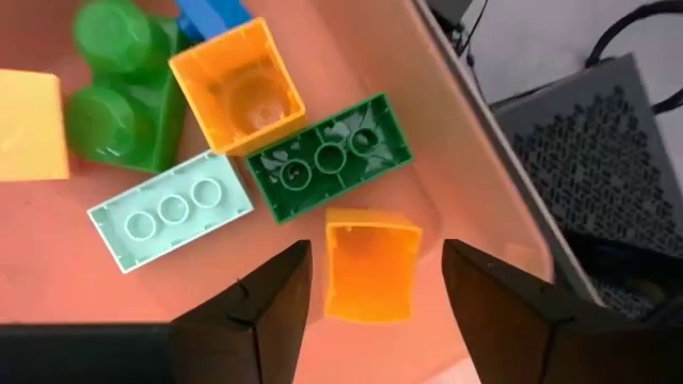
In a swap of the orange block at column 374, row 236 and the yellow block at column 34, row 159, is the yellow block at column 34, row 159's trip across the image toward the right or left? right
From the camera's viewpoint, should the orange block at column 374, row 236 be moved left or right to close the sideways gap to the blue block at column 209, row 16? left
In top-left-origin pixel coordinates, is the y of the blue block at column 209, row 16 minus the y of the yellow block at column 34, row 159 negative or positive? negative
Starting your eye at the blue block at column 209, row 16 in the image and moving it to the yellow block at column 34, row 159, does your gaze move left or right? left
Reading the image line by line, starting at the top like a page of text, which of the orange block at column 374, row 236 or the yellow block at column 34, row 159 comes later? the orange block
